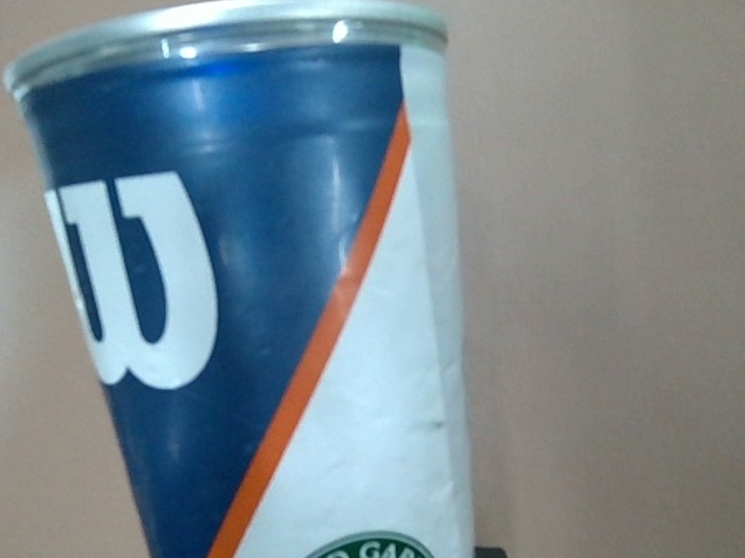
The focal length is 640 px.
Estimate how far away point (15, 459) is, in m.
0.339
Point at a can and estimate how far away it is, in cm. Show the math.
Position in the image: (287, 401)
Opposite edges: (102, 385), (461, 365)
Size in the image = sqrt((461 - 102)^2 + (385 - 365)^2) = 360 px
True size ≈ 6.2 cm
Distance from the camera = focal length * true size / size in the image = 640 * 6.2 / 360 = 11.0 cm
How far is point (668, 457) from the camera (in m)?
0.317
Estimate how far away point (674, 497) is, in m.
0.309
